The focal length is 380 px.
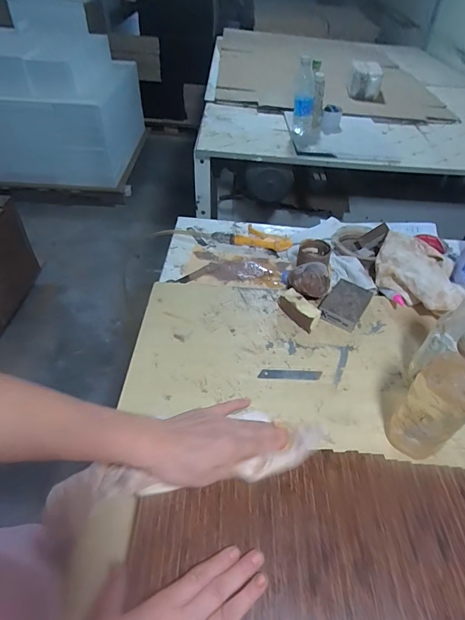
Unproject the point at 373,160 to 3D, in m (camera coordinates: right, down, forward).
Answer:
(0.449, -0.473, 1.180)

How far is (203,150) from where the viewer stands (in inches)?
46.64

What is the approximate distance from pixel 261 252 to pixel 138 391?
0.43 metres

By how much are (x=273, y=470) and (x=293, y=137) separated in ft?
3.85

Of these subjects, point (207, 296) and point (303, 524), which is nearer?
point (303, 524)

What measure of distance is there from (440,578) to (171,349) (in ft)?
1.48

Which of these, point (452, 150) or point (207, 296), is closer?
point (207, 296)

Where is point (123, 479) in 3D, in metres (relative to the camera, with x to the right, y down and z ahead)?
(-0.114, 0.178, 0.401)

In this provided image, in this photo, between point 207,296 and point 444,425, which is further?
point 207,296

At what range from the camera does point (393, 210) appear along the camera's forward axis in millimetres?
1690

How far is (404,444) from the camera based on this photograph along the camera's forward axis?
496mm

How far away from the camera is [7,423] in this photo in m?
0.32

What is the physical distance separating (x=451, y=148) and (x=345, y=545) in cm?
144.8

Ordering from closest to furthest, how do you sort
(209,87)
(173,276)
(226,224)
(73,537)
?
(73,537), (173,276), (226,224), (209,87)

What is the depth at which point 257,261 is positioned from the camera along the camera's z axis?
0.82 m

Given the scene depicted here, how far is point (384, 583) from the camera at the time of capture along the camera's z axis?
34.2 cm

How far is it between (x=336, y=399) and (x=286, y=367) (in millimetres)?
92

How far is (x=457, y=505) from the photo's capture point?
1.283ft

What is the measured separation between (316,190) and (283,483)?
1.26 meters

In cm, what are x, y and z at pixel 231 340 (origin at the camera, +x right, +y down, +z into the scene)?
(-0.1, 5.2, 63.6)

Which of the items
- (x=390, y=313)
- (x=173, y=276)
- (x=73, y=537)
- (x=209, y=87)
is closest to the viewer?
(x=73, y=537)

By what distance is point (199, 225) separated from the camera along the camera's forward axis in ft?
2.96

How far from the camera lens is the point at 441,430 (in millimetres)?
433
